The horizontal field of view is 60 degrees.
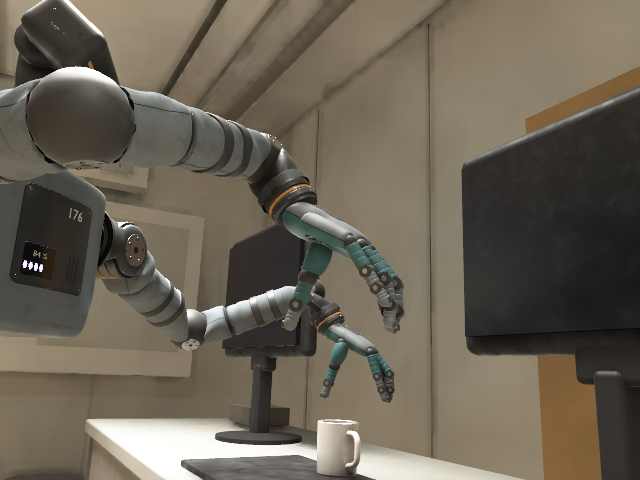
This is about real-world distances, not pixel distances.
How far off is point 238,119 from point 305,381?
1.902 m

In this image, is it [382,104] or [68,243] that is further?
[382,104]

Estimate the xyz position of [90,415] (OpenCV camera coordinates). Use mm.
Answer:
(-1386, 1060, 3323)

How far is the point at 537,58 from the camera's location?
2070 mm

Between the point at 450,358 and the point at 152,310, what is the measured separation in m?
1.547

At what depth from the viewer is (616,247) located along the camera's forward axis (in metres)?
0.710

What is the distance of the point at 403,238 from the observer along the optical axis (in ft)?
8.637

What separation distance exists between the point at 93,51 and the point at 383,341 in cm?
214.9

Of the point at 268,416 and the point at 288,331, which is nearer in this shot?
the point at 288,331

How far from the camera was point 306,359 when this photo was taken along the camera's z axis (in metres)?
3.275

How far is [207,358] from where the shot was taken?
3.738m

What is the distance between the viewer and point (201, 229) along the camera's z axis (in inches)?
145.59

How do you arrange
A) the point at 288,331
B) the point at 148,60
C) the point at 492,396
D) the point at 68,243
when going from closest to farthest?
the point at 68,243, the point at 288,331, the point at 492,396, the point at 148,60

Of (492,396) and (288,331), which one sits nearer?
(288,331)

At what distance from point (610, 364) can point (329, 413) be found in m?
2.420

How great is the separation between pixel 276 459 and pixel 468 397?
1148mm

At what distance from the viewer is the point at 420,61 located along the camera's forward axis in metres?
2.727

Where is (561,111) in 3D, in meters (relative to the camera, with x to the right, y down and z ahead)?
(0.786, -0.418, 1.791)

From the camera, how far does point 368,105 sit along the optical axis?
3.102m

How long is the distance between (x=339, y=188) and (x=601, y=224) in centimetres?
254.8

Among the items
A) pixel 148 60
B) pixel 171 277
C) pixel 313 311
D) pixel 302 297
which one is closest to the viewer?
pixel 302 297

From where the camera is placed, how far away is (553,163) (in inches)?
32.11

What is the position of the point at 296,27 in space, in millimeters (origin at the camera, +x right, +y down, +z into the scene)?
(-122, -1105, 2862)
